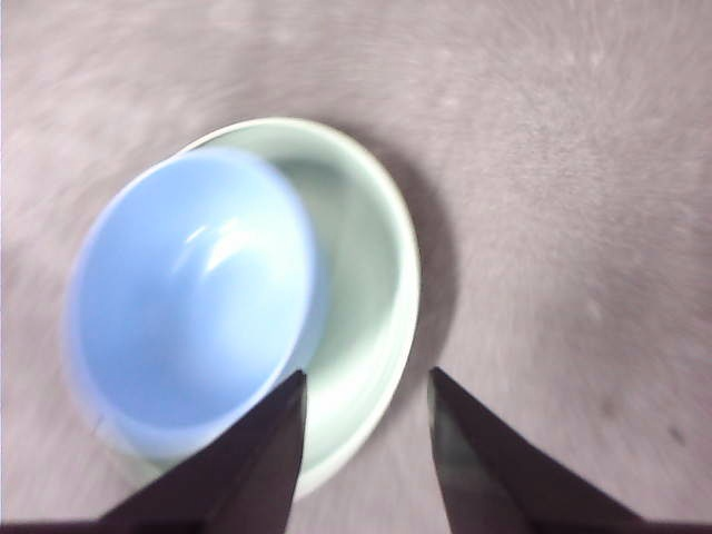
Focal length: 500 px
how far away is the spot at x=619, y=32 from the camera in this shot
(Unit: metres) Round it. around 0.24 m
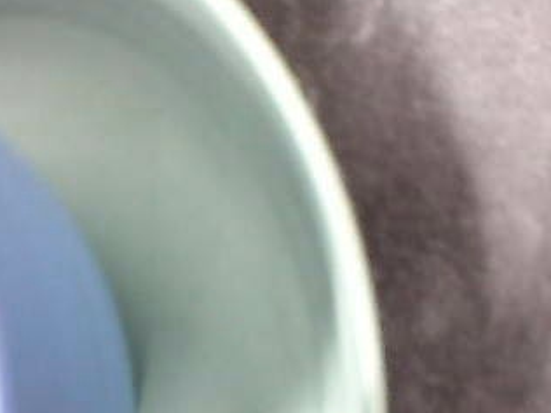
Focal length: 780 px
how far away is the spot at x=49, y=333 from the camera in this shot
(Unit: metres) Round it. around 0.12 m
